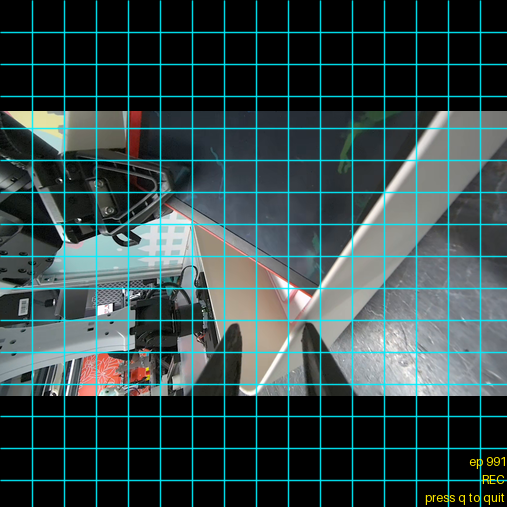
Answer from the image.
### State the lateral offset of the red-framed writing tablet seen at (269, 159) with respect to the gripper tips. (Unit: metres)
0.003m left

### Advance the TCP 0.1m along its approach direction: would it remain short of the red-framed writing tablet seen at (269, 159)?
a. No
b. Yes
a.

